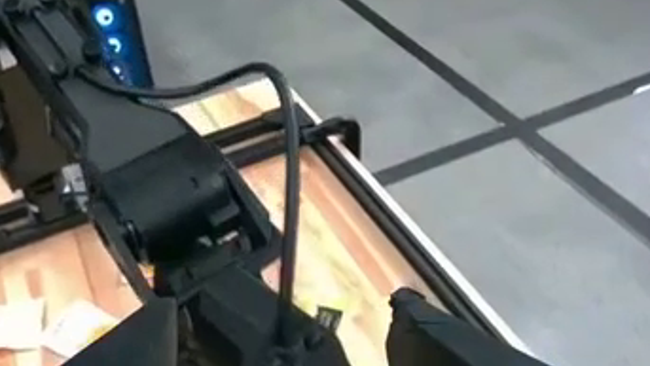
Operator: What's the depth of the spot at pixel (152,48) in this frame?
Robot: 280.8cm
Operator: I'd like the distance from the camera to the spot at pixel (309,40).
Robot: 281.5cm
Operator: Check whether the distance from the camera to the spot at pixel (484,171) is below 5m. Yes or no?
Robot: yes
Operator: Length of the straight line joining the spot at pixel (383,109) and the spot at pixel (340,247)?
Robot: 172.8cm
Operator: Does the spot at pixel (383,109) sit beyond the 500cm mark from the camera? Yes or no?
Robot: no
